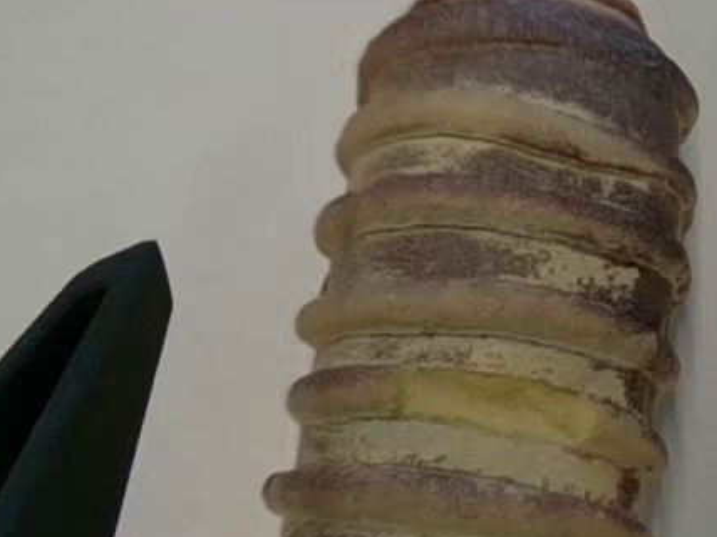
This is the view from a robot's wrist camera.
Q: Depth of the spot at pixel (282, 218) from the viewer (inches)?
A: It's 9.2 inches away.
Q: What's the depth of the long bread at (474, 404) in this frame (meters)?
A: Its depth is about 0.165 meters.
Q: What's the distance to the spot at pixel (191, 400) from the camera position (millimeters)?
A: It's roughly 219 millimeters from the lens.
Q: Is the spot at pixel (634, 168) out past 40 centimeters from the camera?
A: No
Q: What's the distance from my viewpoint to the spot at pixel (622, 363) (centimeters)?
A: Close to 17.0 centimeters.
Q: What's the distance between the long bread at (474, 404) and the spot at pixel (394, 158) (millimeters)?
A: roughly 46 millimeters
